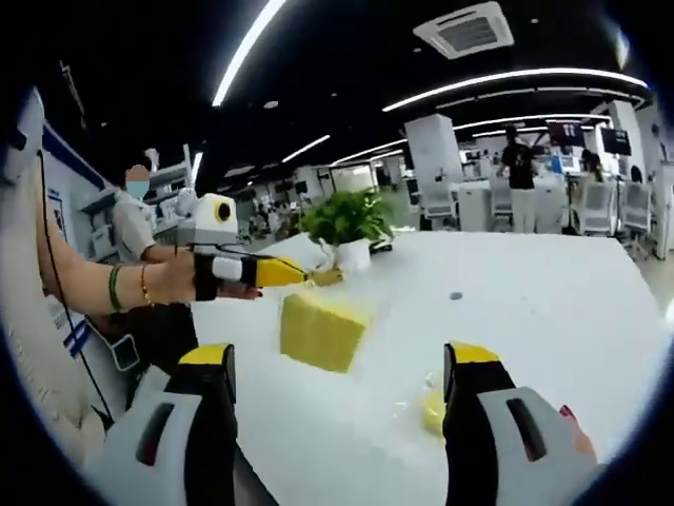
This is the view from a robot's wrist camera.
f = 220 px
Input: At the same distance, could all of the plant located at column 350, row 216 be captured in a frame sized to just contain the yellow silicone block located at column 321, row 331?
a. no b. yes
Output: a
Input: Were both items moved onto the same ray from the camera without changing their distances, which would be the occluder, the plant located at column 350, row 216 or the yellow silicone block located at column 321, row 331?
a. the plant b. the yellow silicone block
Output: b
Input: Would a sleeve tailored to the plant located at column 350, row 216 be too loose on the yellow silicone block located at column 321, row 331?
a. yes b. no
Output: a
